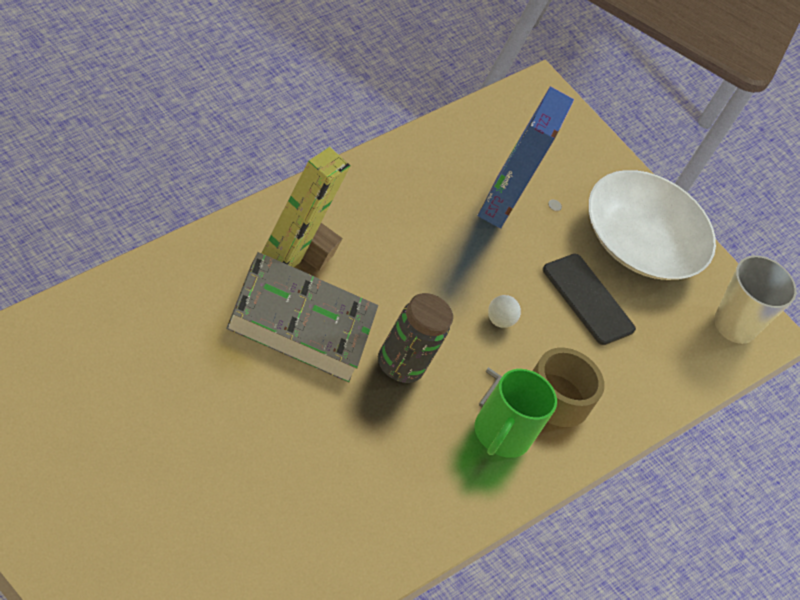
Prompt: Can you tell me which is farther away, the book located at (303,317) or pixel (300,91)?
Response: Pixel (300,91) is further away.

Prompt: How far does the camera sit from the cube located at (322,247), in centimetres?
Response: The cube located at (322,247) sits about 371 cm away.

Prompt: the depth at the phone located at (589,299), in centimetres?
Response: Roughly 387 cm.

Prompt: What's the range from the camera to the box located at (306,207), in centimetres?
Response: 361 cm from the camera.

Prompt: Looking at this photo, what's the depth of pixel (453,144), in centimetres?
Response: Its depth is about 397 cm.

